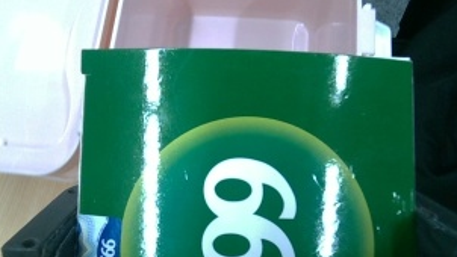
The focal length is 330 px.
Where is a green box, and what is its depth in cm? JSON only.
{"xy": [247, 256], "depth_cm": 7.2}
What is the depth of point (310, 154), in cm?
7.3
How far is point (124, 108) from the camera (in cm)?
7.5
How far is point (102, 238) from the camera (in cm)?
7.5
